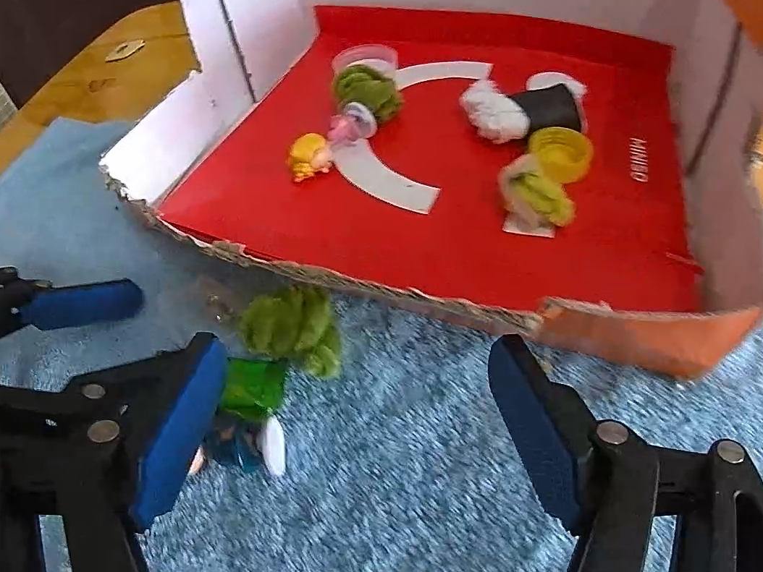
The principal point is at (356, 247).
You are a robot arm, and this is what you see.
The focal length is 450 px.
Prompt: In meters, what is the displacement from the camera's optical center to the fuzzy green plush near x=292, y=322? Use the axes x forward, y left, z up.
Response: (0.156, 0.022, -0.035)

